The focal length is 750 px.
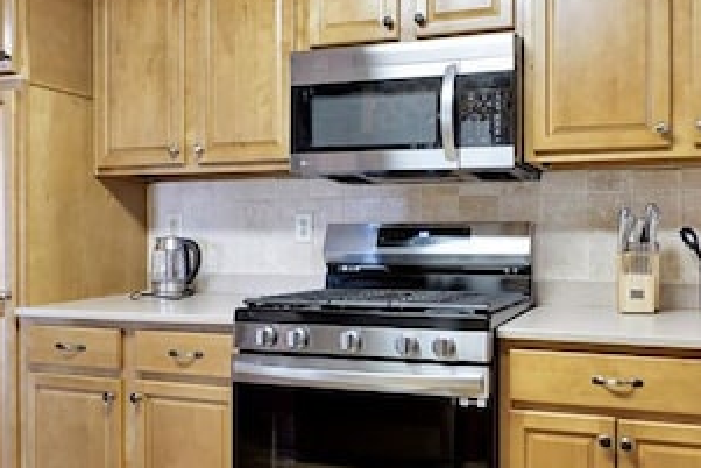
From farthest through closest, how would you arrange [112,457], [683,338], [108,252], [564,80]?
1. [108,252]
2. [112,457]
3. [564,80]
4. [683,338]

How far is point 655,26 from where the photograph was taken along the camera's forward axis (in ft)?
6.84

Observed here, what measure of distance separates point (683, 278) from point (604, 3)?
0.93 meters

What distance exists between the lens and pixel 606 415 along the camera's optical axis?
74.8 inches

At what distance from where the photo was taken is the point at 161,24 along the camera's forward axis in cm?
286

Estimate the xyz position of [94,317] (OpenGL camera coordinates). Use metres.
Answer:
(-0.83, -0.28, -2.61)

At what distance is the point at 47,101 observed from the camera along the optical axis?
284 cm

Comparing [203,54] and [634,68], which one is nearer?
[634,68]

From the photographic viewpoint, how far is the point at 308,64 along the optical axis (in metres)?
2.52

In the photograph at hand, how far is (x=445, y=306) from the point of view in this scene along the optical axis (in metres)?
2.13

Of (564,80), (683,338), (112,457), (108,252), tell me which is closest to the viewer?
(683,338)

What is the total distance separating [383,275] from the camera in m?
2.75

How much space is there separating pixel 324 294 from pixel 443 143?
2.15ft

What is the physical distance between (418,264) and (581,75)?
0.89 m

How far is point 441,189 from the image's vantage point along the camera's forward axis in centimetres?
271

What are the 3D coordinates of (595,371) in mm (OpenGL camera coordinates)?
(645, -360, -1909)

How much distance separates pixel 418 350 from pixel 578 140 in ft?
2.61

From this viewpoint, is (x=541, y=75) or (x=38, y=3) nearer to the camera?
(x=541, y=75)

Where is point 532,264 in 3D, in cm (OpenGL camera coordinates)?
(64, -10, -255)

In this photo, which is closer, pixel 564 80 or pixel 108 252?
pixel 564 80

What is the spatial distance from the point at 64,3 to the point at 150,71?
1.29 feet

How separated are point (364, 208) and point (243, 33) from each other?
76 cm

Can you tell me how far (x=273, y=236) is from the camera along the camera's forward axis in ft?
10.0
